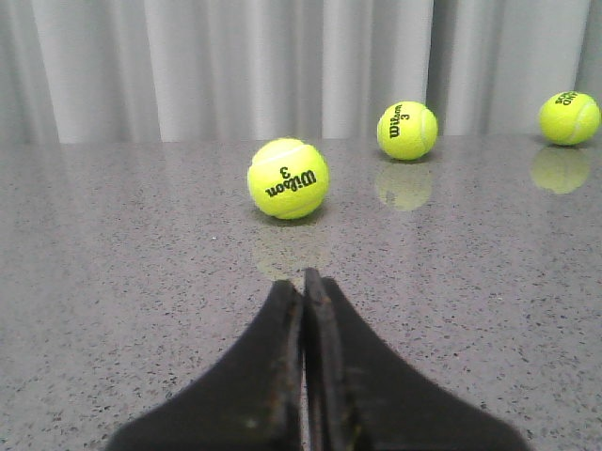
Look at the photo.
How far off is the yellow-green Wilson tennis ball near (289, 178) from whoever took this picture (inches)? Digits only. 13.3
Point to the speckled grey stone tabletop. (133, 283)
